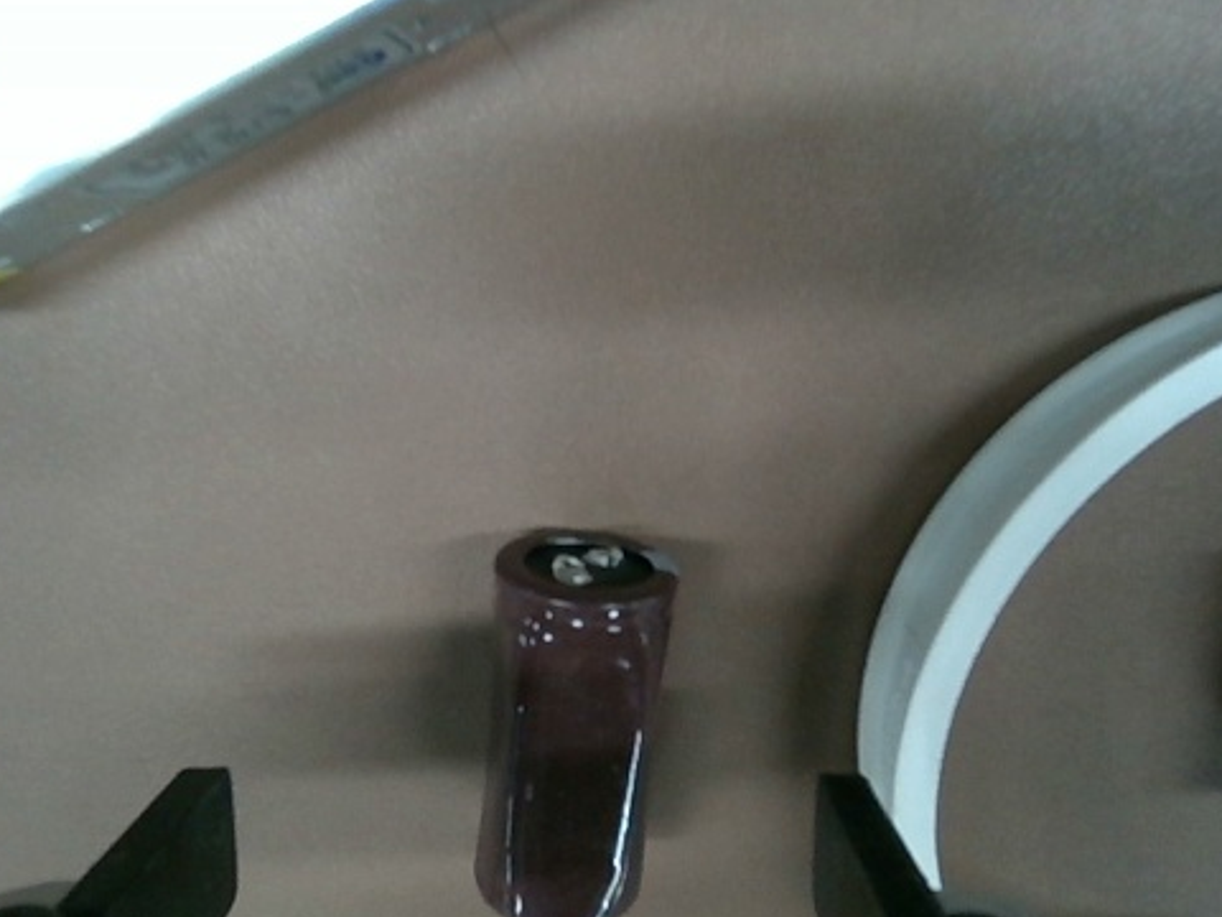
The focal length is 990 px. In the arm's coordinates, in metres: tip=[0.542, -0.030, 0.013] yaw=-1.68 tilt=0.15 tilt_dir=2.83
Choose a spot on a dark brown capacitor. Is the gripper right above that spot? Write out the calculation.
Dark brown capacitor: at (581, 727)
Going straight down, the gripper lands at: (524, 827)
Gap right in the picture ≈ 0.011 m
Gap up in the picture ≈ 0.021 m
Picture right, in the arm's axes = (cos(yaw), sin(yaw)) = (cos(-1.68), sin(-1.68)) = (-0.109, -0.994)
Picture up, in the arm's axes = (-sin(yaw), cos(yaw)) = (0.994, -0.109)
Move = gap right × picture right + gap up × picture up = 0.011 × (-0.109, -0.994) + 0.021 × (0.994, -0.109) = (0.020, -0.013) m
Target = tip + move = (0.542, -0.030) + (0.020, -0.013) = (0.562, -0.043) m
Length of the move = √(0.020² + (-0.013)²) = 0.024 m
Lined up (within 0.02 m)? 0.024 ≥ 0.02, so no
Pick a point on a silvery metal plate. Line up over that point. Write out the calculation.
Silvery metal plate: at (146, 36)
Going straight down, the gripper lands at: (524, 827)
Gap right in the picture ≈ -0.039 m
Gap up in the picture ≈ 0.121 m
Picture right, in the arm's axes = (cos(yaw), sin(yaw)) = (cos(-1.68), sin(-1.68)) = (-0.109, -0.994)
Picture up, in the arm's axes = (-sin(yaw), cos(yaw)) = (0.994, -0.109)
Move = gap right × picture right + gap up × picture up = -0.039 × (-0.109, -0.994) + 0.121 × (0.994, -0.109) = (0.125, 0.026) m
Target = tip + move = (0.542, -0.030) + (0.125, 0.026) = (0.667, -0.004) m
Length of the move = √(0.125² + 0.026²) = 0.128 m
Lined up before the move (within 0.02 m)? 0.128 ≥ 0.02, so no
